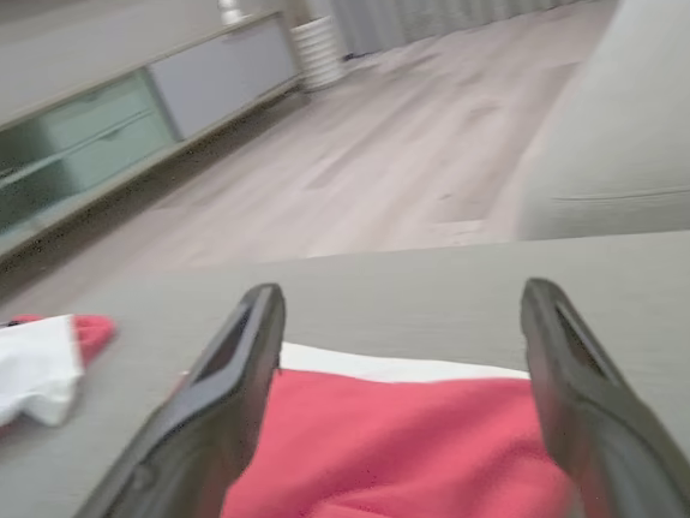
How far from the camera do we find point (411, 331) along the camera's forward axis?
333mm

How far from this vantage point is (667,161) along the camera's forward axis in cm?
48.3

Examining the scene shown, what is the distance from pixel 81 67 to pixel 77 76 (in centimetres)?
3.9

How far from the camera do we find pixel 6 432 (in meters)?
0.406

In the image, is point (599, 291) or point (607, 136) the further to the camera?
point (607, 136)

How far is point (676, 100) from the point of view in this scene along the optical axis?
1.791 feet

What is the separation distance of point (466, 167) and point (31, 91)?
5.571 ft

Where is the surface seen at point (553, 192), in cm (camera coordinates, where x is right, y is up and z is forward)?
(19.5, 6.2, 53.9)

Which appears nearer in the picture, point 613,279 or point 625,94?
point 613,279

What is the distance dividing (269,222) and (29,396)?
4.509 feet

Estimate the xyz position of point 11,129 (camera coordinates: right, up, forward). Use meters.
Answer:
(-1.071, 0.418, 1.982)

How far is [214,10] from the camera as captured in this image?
3019 mm

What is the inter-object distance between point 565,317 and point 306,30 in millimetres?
3373

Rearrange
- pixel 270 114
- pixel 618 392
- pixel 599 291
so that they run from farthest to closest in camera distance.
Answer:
1. pixel 270 114
2. pixel 599 291
3. pixel 618 392

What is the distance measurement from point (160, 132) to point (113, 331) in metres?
2.044

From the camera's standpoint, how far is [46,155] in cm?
206.2

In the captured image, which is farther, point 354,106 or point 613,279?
point 354,106

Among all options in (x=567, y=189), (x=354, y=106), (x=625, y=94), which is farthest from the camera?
(x=354, y=106)

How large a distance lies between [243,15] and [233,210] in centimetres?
163.9

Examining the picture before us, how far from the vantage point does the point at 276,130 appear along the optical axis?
111.85 inches

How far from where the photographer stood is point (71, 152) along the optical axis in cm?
211.5

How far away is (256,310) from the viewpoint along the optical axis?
0.336 ft

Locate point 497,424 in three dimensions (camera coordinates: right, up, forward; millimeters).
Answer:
(52, -57, 200)
